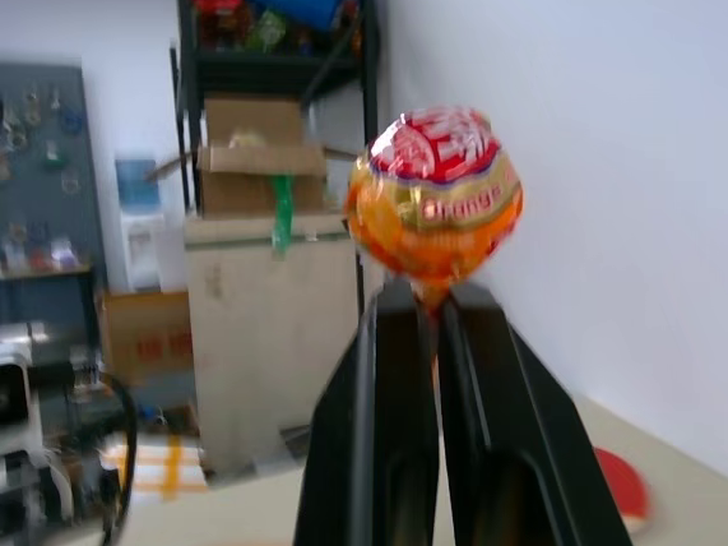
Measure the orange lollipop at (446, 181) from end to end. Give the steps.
True size ≈ 3.1 cm
Edge pixels: (376, 258), (492, 132)
Apparent size = √((492 - 376)² + (258 - 132)²) = 171 px
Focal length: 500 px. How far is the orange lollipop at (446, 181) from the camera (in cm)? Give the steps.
Depth = focal length · true size / apparent size = 500 · 3.1 / 171 = 9.1 cm
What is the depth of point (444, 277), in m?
0.086
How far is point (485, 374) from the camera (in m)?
0.068
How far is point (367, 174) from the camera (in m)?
0.090
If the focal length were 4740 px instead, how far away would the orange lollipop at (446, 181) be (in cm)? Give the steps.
Depth = focal length · true size / apparent size = 4740 · 3.1 / 171 = 85.9 cm
